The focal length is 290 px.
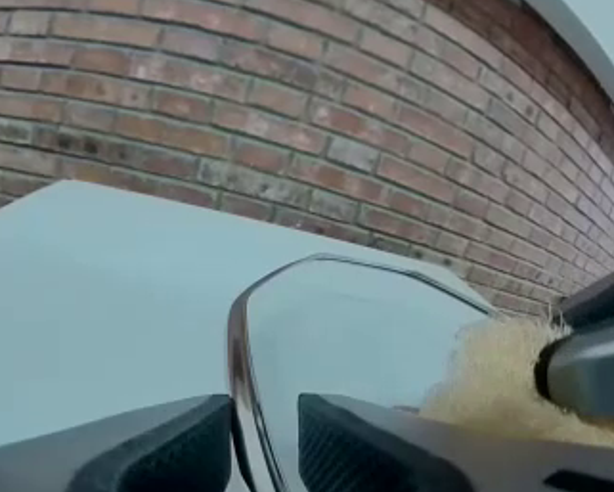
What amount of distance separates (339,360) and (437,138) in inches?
23.23

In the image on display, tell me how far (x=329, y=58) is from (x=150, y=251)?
492mm

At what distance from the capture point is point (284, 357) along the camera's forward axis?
0.697ft

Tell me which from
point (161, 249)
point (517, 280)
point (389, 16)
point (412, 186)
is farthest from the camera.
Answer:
point (517, 280)

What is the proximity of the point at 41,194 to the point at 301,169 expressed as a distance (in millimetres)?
466

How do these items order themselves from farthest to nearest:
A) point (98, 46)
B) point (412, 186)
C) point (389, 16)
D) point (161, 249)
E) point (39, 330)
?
point (412, 186)
point (389, 16)
point (98, 46)
point (161, 249)
point (39, 330)

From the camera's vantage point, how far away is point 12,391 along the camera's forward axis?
0.094 meters

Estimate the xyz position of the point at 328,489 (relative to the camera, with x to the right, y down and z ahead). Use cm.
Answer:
(1.0, 8.7, 8.6)

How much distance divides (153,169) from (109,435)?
1.837 ft

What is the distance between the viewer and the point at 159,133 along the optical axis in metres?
0.492

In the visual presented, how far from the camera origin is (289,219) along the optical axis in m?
0.626

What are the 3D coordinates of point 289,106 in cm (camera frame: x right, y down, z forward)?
(-2.8, -27.3, 53.5)

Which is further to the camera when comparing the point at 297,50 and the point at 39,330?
the point at 297,50

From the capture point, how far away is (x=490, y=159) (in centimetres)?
68.5

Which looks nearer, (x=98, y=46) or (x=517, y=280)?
(x=98, y=46)

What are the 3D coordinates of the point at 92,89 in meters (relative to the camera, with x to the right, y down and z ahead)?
(-0.400, -0.311, 0.424)

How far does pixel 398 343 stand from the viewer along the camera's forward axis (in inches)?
11.12

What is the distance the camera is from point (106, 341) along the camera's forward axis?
0.155 meters

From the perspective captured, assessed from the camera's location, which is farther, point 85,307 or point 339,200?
point 339,200

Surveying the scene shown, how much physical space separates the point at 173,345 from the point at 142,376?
0.112 feet

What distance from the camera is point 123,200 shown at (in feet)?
1.254

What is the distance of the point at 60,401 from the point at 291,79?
1.915 ft

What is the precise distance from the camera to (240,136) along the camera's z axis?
535 millimetres
